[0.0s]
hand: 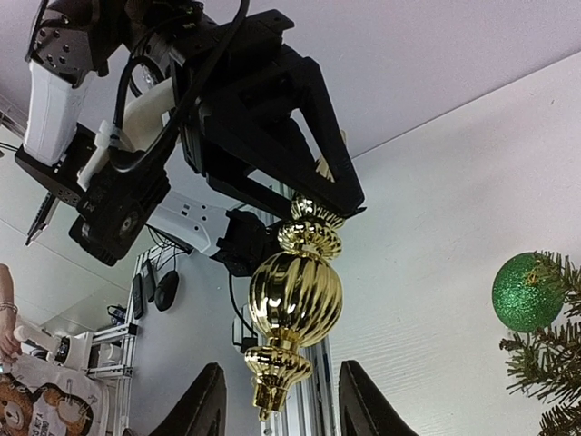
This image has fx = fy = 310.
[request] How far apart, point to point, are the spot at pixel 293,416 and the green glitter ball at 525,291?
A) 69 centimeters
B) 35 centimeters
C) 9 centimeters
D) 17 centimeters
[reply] B
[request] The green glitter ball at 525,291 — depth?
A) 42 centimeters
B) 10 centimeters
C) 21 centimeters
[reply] C
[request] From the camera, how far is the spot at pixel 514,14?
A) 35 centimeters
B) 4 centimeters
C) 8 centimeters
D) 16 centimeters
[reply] A
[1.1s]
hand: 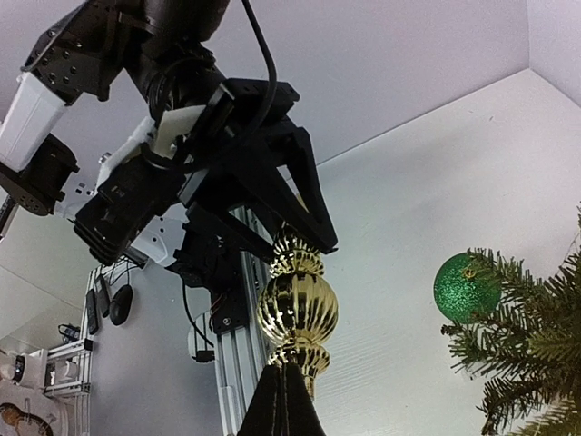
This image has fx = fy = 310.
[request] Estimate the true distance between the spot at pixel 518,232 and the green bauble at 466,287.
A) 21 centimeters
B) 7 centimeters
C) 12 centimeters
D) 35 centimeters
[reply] A
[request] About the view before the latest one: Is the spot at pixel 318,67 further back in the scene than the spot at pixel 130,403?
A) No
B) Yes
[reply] A
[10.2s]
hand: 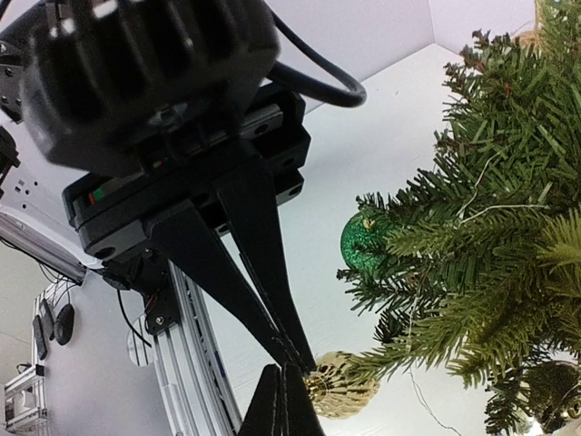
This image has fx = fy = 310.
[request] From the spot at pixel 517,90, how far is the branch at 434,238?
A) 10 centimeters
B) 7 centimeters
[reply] B
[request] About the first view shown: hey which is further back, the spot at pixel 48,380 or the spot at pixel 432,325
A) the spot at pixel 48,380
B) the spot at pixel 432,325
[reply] A
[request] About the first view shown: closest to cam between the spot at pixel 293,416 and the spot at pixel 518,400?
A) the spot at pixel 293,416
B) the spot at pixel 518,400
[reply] B
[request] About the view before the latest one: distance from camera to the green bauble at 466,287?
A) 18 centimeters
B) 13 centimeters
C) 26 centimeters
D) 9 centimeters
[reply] C
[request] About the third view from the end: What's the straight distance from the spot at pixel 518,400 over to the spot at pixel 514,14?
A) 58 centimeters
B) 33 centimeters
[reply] A
